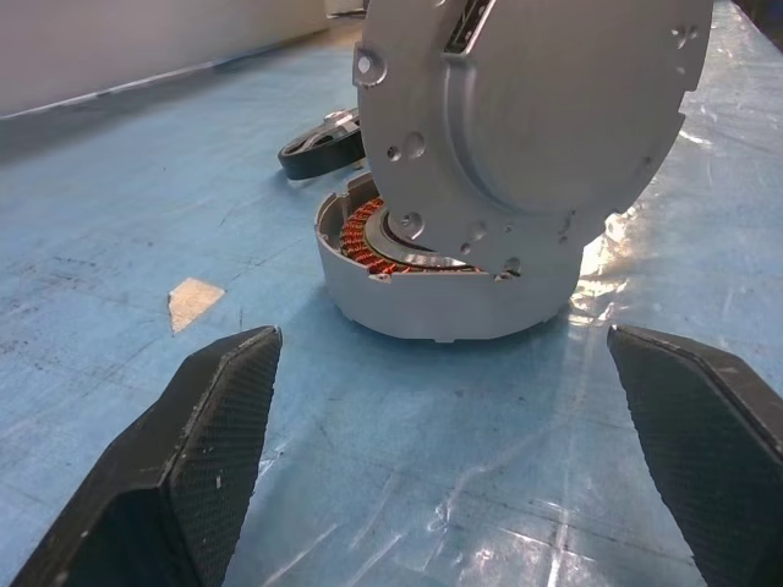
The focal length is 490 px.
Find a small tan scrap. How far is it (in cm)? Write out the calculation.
Location: (191, 302)
Edge pixels: (168, 317), (211, 284)
Apparent size = √((211 − 168)² + (317 − 284)²) = 54 px
Real size ≈ 2.2 cm
Distance = focal length × real size ÷ apparent size = 490 × 2.2 ÷ 54 = 20.0 cm
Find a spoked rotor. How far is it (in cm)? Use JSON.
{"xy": [321, 146], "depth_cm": 26.8}
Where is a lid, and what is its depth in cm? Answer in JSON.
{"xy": [538, 110], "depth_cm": 10.2}
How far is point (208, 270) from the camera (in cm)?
20.8
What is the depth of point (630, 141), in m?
0.116
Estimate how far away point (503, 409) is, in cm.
13.6
